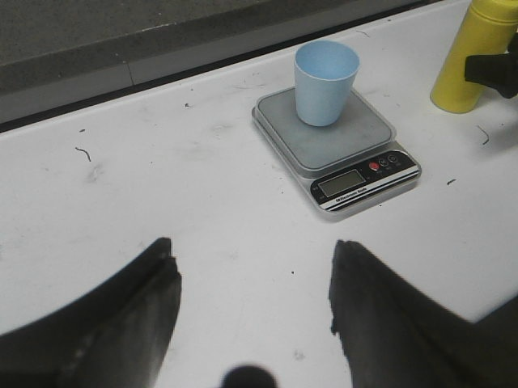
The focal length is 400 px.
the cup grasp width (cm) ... 6.4
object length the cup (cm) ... 10.0
